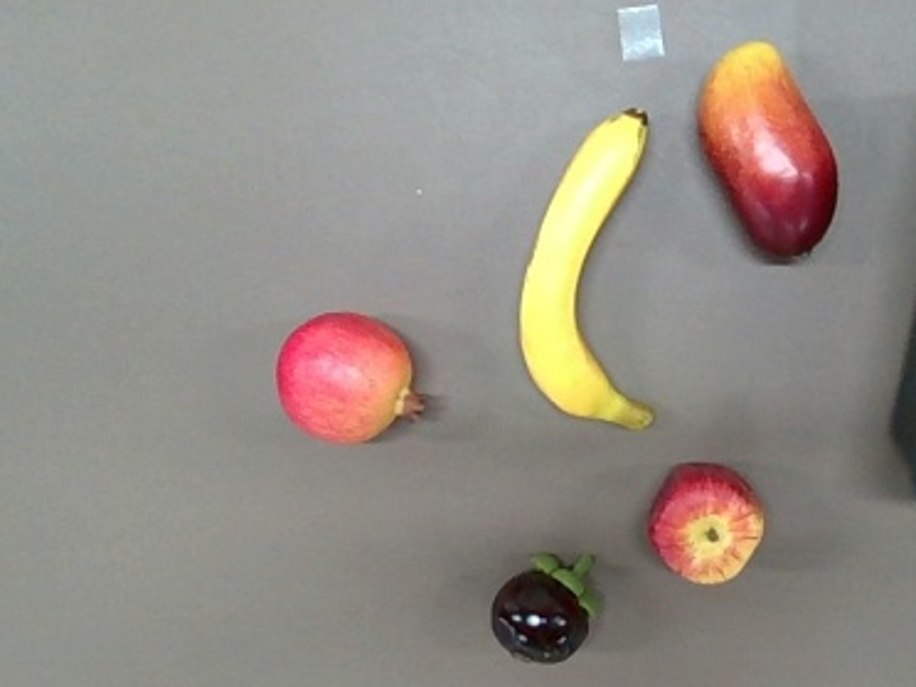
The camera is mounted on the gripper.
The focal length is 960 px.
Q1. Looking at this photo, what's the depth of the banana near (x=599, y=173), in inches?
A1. 21.6 inches.

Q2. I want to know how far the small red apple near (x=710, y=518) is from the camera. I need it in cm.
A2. 55.4 centimeters.

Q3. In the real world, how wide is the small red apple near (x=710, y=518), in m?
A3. 0.064 meters.

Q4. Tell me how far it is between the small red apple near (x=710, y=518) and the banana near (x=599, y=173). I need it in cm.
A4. 20.9 centimeters.

